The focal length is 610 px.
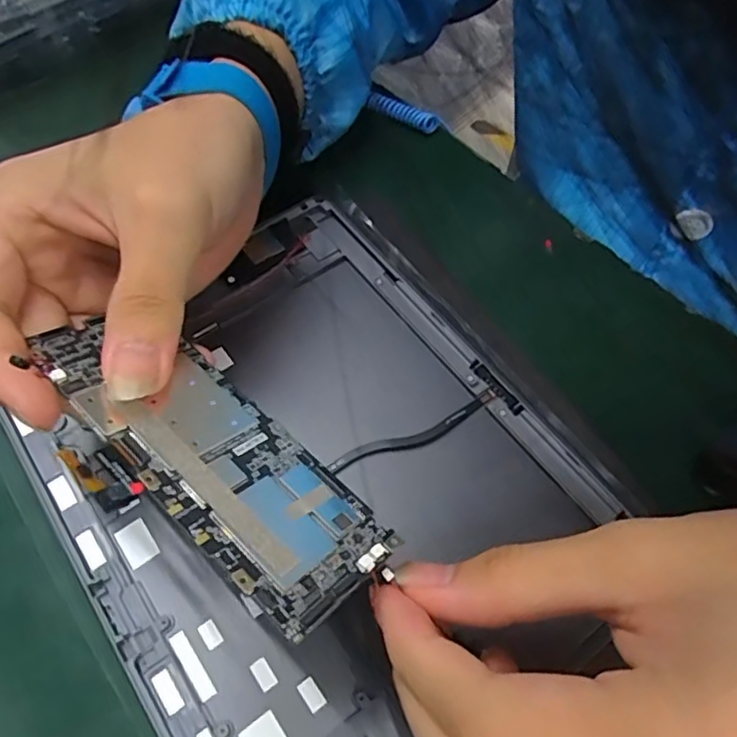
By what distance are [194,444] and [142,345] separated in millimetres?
35

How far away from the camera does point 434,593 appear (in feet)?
0.55

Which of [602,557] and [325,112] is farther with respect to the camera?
[325,112]

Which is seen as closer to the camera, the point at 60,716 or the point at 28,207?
the point at 28,207

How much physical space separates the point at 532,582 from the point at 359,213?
191 millimetres

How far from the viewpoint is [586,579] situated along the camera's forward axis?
155 millimetres

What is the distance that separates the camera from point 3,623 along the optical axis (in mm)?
224

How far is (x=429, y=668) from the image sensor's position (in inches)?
5.71

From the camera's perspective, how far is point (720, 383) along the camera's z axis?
29.9 centimetres

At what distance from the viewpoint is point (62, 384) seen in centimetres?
18.0

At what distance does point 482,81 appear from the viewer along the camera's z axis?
25.89 inches

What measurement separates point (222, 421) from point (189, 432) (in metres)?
0.01

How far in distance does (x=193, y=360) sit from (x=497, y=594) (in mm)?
119

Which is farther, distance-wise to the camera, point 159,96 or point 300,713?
point 159,96

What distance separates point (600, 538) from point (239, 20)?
259 mm

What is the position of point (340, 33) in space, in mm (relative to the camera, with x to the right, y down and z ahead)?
(-14, -163, 299)

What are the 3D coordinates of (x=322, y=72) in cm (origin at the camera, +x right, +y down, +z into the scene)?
(-2.2, -14.3, 29.6)

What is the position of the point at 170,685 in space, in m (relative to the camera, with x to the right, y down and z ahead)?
(-0.063, 0.101, 0.195)

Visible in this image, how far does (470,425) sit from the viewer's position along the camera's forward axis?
24.6cm

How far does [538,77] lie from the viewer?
32.5cm

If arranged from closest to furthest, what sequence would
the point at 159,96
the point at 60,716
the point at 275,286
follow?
1. the point at 60,716
2. the point at 159,96
3. the point at 275,286

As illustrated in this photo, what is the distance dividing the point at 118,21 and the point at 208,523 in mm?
353

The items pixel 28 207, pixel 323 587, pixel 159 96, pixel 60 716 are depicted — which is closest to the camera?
pixel 323 587
